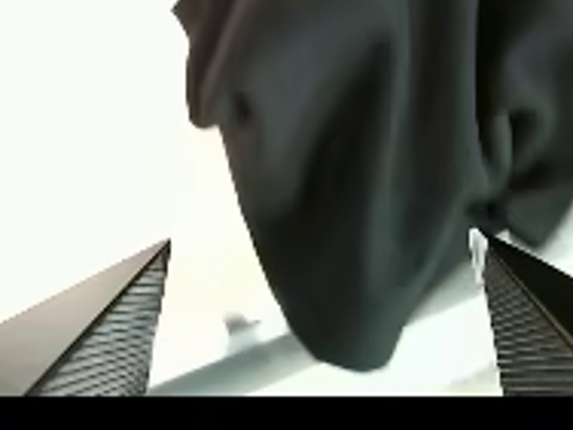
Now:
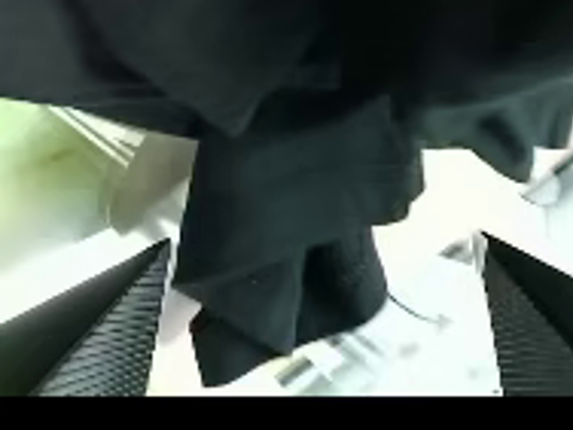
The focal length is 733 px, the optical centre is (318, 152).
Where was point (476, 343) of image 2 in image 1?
[485, 347]
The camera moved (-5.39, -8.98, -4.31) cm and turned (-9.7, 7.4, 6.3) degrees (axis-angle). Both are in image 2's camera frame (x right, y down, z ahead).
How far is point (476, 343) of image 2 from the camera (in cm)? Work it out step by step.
In image 1: (485, 347)
Lens distortion: small
With the camera's turn undone = (485, 347) rotated by (9.7, -7.4, -6.3) degrees = (397, 203)
Shift in y = 203 - 343 = -140 px
Pixels from centre = 203 - 152 = 51 px
Depth = (focal length × move down - pixels from centre × move ahead) / shift = (733 × (-8.98) - 51 × (-4.31)) / (-140) = (-6582.34 - (-219.81)) / (-140) = -6362.53 / (-140) = 45.4 cm
